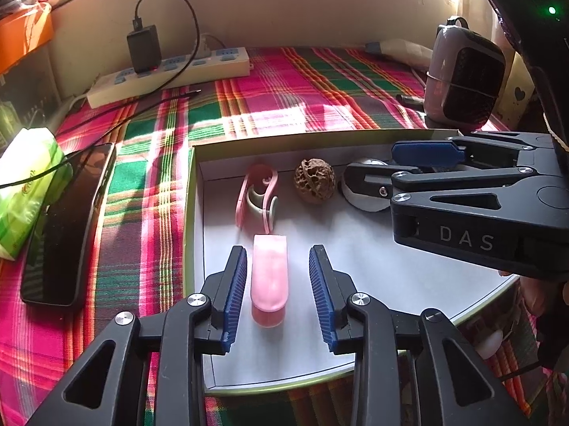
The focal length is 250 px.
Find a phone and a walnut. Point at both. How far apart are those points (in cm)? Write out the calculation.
Phone: at (70, 193), depth: about 16.2 cm
Walnut: at (314, 179), depth: about 15.4 cm
Offset across the image: about 20.8 cm
Depth offset = 16.2 - 15.4 = 0.8 cm
Total distance = sqrt(offset across the image^2 + depth offset^2) = sqrt(20.8^2 + 0.8^2) = 20.8 cm
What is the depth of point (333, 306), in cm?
7.4
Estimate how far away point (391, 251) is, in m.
0.145
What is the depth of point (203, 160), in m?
0.165
